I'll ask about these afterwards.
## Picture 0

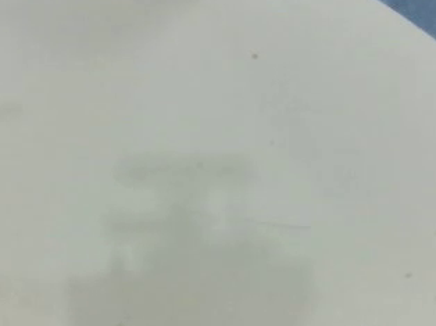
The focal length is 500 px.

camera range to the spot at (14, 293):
12.1 inches
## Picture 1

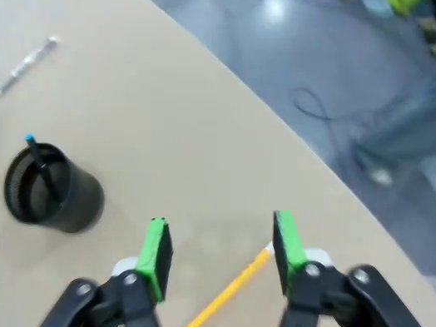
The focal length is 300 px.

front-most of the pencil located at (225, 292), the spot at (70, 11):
the pencil located at (225, 292)
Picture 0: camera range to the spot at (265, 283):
13.2 inches
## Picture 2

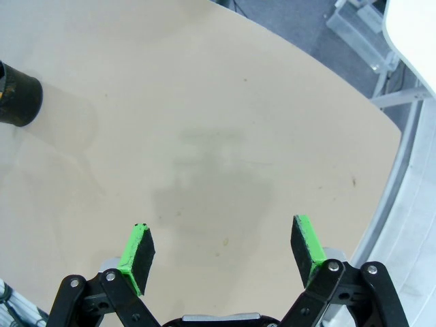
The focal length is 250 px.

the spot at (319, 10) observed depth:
49.9 inches
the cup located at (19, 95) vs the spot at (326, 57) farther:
the spot at (326, 57)
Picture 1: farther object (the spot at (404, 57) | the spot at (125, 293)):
the spot at (404, 57)
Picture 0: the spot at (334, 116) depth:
14.0 inches
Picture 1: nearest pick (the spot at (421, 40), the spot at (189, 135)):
the spot at (189, 135)
